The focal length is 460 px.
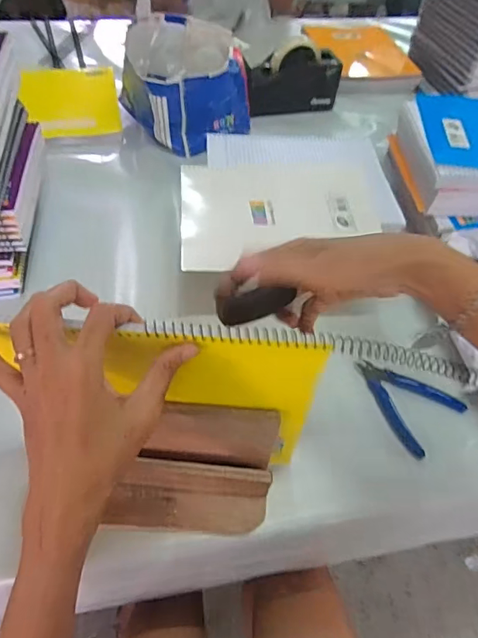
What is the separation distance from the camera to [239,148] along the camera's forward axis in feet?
2.18

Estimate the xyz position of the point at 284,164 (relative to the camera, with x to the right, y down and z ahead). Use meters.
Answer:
(0.063, -0.218, 0.651)

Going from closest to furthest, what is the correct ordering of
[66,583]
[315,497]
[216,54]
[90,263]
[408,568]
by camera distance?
[66,583]
[315,497]
[90,263]
[216,54]
[408,568]

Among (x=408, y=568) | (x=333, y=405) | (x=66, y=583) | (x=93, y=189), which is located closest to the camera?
(x=66, y=583)

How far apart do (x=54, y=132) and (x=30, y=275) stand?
0.33m

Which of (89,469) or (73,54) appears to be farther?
(73,54)

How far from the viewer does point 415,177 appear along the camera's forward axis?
65.8 cm

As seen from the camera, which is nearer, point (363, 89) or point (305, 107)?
point (305, 107)

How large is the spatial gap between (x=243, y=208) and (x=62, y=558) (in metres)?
0.44

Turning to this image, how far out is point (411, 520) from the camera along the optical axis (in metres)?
0.46

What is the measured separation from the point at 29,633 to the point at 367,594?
1.06 m

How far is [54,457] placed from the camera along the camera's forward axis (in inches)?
10.79

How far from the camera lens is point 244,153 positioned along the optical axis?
2.167ft

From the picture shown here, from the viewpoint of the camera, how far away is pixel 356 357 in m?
0.55

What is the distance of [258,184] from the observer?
61.4 cm

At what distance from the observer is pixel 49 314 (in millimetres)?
286

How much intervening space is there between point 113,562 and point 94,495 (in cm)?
21.4

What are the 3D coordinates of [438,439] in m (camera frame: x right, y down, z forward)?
(0.212, 0.128, 0.499)

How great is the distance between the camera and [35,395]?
0.939ft

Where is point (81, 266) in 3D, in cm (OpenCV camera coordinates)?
(-20.7, -6.9, 59.9)

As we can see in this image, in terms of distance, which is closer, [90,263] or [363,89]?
[90,263]

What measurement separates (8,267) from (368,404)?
0.46 metres

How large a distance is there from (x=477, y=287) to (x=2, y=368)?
32.0 cm
